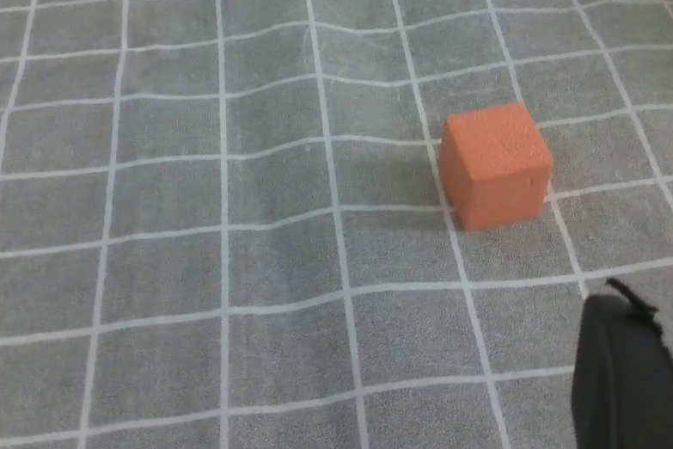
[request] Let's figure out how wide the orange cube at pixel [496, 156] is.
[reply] 0.048 m
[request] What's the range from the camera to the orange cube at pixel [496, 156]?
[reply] 0.310 m
